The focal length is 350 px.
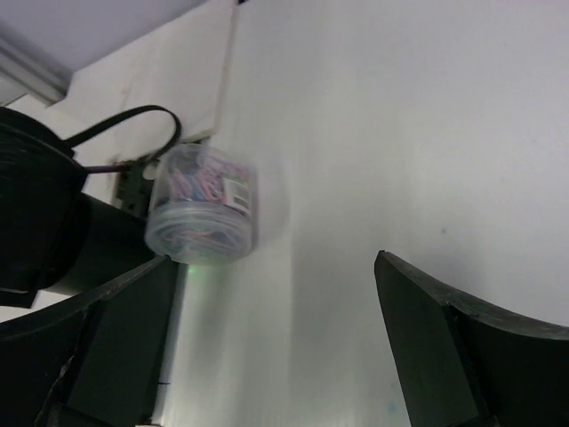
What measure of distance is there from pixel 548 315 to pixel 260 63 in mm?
249

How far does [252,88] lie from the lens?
0.27 metres

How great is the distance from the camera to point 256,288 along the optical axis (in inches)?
7.90

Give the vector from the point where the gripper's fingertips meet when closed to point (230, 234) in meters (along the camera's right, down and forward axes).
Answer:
(-0.026, -0.009, 0.049)

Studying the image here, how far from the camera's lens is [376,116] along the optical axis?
0.20 meters

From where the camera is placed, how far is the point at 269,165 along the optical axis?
23.2 cm

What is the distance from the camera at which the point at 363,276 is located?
0.17 meters

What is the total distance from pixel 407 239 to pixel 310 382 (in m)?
0.08

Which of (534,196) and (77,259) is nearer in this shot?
(534,196)

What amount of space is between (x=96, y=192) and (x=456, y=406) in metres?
0.34

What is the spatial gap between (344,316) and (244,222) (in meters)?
0.08

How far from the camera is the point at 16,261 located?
0.16 metres

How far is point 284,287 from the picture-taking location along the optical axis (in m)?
0.19

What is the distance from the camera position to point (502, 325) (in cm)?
7.1

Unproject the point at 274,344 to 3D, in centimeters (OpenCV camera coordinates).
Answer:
(-0.6, 6.6, 18.2)

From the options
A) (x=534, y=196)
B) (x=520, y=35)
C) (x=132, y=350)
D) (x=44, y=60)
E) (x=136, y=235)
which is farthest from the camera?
(x=44, y=60)

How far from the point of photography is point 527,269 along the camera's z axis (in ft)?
0.46

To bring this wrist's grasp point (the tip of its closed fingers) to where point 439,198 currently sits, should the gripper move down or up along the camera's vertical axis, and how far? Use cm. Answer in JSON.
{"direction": "up", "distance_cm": 2.8}

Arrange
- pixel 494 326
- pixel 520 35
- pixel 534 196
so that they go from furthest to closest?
1. pixel 520 35
2. pixel 534 196
3. pixel 494 326

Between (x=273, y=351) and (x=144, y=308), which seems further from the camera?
(x=273, y=351)

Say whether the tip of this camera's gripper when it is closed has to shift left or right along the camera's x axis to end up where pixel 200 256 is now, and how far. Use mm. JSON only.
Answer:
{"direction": "left", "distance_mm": 45}

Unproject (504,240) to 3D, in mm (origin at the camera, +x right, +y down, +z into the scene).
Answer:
(92, 10, 147)

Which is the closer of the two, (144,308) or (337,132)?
(144,308)

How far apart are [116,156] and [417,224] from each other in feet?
0.95

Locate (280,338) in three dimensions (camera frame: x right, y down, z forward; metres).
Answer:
(-0.003, 0.063, 0.181)

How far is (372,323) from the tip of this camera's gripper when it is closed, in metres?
0.06

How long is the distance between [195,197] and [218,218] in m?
0.02
